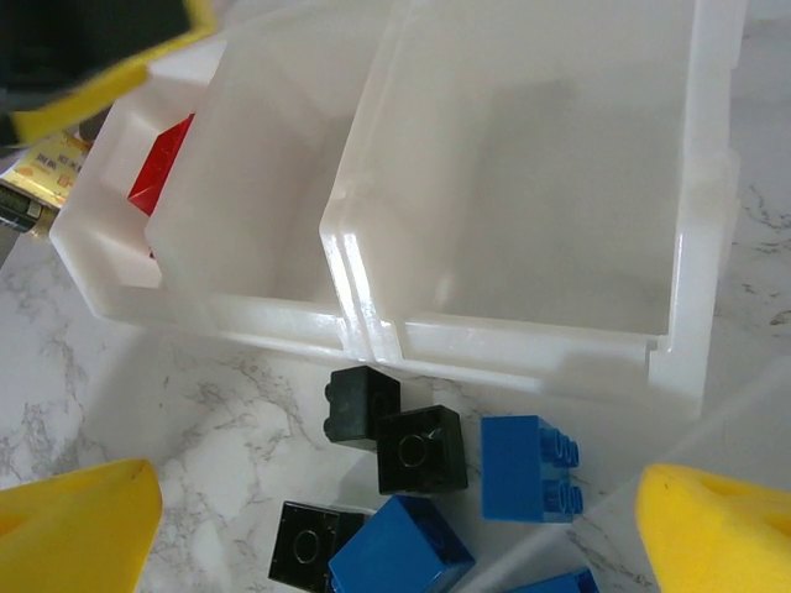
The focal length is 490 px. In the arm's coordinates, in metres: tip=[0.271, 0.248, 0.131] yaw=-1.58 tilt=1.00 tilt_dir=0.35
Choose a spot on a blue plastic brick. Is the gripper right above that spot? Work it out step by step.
Blue plastic brick: at (528, 456)
Spot straight below the gripper: (510, 511)
Offset right in the picture ≈ 0.007 m
Offset up in the picture ≈ 0.016 m
Picture right, in the arm's axes = (cos(yaw), sin(yaw)) = (cos(-1.58), sin(-1.58)) = (-0.009, -1.000)
Picture up, in the arm's axes = (-sin(yaw), cos(yaw)) = (1.000, -0.009)
Move = offset right * picture right + offset up * picture up = 0.007 * (-0.009, -1.000) + 0.016 * (1.000, -0.009) = (0.016, -0.007) m
New position = tip + move = (0.271, 0.248) + (0.016, -0.007) = (0.287, 0.241) m
Distance to move = sqrt(0.016^2 + (-0.007)^2) = 0.017 m
Lined up (within 0.02 m)? 0.017 < 0.02, so yes
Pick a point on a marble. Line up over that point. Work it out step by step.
Marble: at (226, 416)
Spot straight below the gripper: (510, 511)
Offset right in the picture ≈ -0.179 m
Offset up in the picture ≈ 0.059 m
Picture right, in the arm's axes = (cos(yaw), sin(yaw)) = (cos(-1.58), sin(-1.58)) = (-0.009, -1.000)
Picture up, in the arm's axes = (-sin(yaw), cos(yaw)) = (1.000, -0.009)
Move = offset right * picture right + offset up * picture up = -0.179 * (-0.009, -1.000) + 0.059 * (1.000, -0.009) = (0.061, 0.178) m
New position = tip + move = (0.271, 0.248) + (0.061, 0.178) = (0.332, 0.426) m
Distance to move = sqrt(0.061^2 + 0.178^2) = 0.188 m
Lined up to begin with (within 0.02 m)? 0.188 >= 0.02, so no
